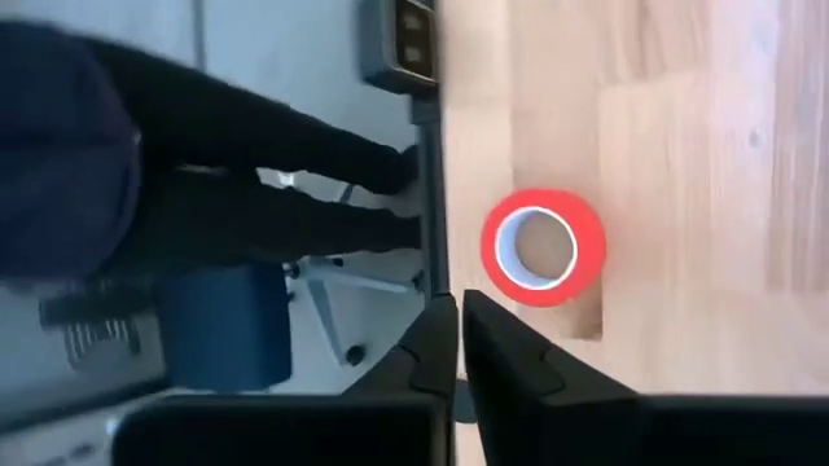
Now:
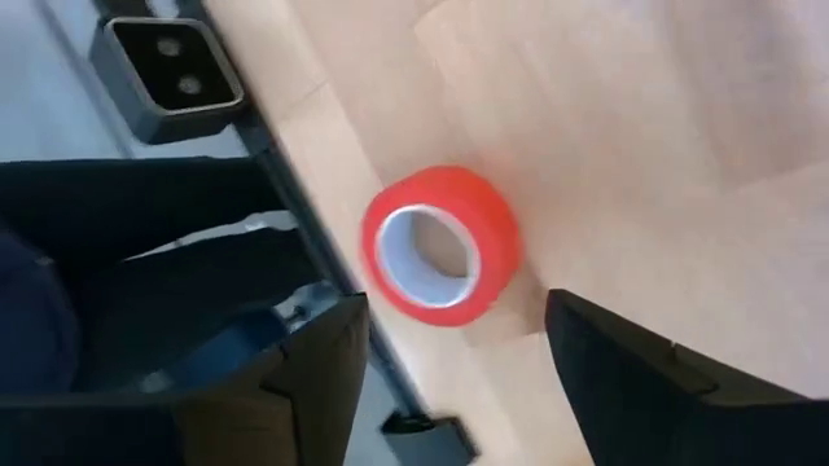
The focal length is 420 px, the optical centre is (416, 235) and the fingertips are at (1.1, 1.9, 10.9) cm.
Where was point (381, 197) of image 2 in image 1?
[520, 194]
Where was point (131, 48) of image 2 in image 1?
[393, 13]
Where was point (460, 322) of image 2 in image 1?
[530, 304]
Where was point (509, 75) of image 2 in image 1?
[652, 154]
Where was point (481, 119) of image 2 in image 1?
[614, 173]
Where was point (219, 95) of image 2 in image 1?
[424, 69]
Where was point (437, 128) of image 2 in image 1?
[577, 165]
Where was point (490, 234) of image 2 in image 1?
[587, 253]
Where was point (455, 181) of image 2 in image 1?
[576, 206]
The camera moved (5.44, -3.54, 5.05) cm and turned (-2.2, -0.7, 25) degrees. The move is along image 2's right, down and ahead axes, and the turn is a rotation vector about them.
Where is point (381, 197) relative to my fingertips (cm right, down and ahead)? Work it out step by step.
In image 1: (520, 194)
Lens distortion: small
With the camera's turn undone = (520, 194) rotated by (2.2, 0.7, -25) degrees = (495, 136)
Parallax in x = 495 − 381 = 114 px
Pixels from centre = 495 − 416 = 79 px
Depth = (focal length × move right − pixels from centre × move ahead) ÷ parallax = (420 × 5.44 − 79 × 5.05) ÷ 114 = (2284.8 − 398.95) ÷ 114 = 1885.85 ÷ 114 = 16.5 cm
Right of the camera = (x − centre x) × depth ÷ focal length = (381 − 416) × 16.5 ÷ 420 = -1.4 cm
Down from the camera = (y − centre y) × depth ÷ focal length = (197 − 235) × 16.5 ÷ 420 = -1.5 cm
Offset = (right, down, depth) − fingertips = (-1.4, -1.5, 16.5) − (1.1, 1.9, 10.9) = (-2.5, -3.4, 5.6) cm
Between the fingers? no
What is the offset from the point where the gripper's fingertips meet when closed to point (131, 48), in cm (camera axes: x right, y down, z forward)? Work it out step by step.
In image 1: (393, 13)
Lens distortion: small
With the camera's turn undone = (393, 13) rotated by (2.2, 0.7, -25) degrees = (301, 23)
Parallax in x = 301 − 131 = 170 px
Pixels from centre = 301 − 416 = -115 px
Depth = (focal length × move right − pixels from centre × move ahead) ÷ parallax = (420 × 5.44 − (-115) × 5.05) ÷ 170 = (2284.8 − (-580.75)) ÷ 170 = 2865.55 ÷ 170 = 16.9 cm
Right of the camera ≈ -11.7 cm
Down from the camera ≈ -7.6 cm
Offset = (right, down, depth) − fingertips = (-11.7, -7.6, 16.9) − (1.1, 1.9, 10.9) = (-12.8, -9.5, 6.0) cm
Between the fingers? no
